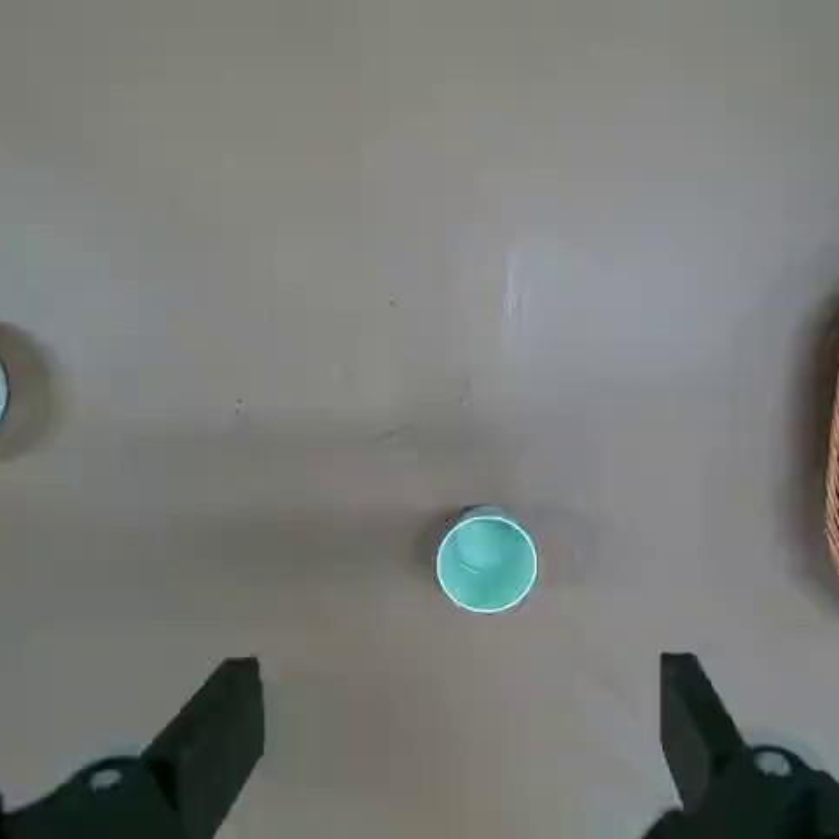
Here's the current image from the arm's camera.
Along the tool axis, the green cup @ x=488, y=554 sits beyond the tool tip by 418 millimeters.
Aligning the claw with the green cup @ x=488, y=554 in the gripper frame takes 6 millimeters to the left and 109 millimeters down.
